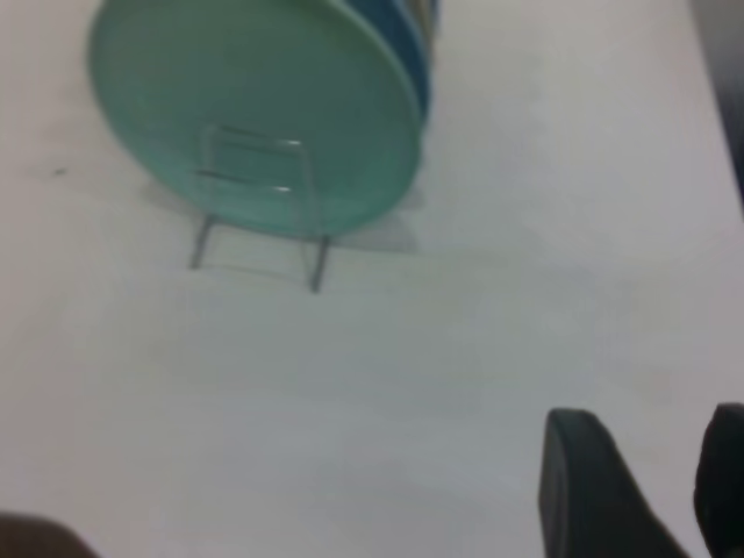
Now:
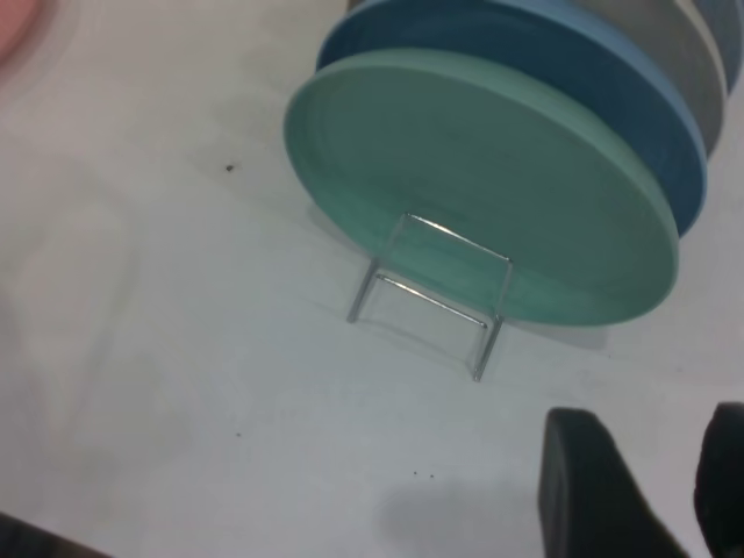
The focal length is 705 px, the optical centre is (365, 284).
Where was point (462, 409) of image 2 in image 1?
[308, 317]
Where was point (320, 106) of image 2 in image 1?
[116, 41]
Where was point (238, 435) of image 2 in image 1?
[102, 382]
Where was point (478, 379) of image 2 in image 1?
[317, 291]
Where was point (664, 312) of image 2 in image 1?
[458, 212]
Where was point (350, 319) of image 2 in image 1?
[193, 266]
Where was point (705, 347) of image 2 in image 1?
[496, 231]
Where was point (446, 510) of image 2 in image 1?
[311, 400]
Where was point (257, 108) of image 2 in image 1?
[78, 123]
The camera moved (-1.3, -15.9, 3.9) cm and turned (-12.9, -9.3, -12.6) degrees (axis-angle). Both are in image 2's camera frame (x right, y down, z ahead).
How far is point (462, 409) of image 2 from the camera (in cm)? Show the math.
In image 1: (308, 317)
Lens distortion: small
With the camera's turn undone = (308, 317) rotated by (12.9, 9.3, 12.6) degrees = (434, 157)
Parallax in y = 157 - 409 = -252 px
Pixels from centre = 157 - 284 = -127 px
Depth = (focal length × move down - pixels from centre × move ahead) / parallax = (705 × (-15.9) - (-127) × 3.9) / (-252) = (-11209.5 - (-495.3)) / (-252) = -10714.2 / (-252) = 42.5 cm
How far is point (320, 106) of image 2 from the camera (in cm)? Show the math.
In image 1: (116, 41)
Lens distortion: small
With the camera's turn undone = (116, 41) rotated by (12.9, 9.3, 12.6) degrees = (298, -182)
Parallax in y = -182 - 106 = -288 px
Pixels from centre = -182 - 284 = -466 px
Depth = (focal length × move down - pixels from centre × move ahead) / parallax = (705 × (-15.9) - (-466) × 3.9) / (-288) = (-11209.5 - (-1817.4)) / (-288) = -9392.1 / (-288) = 32.6 cm
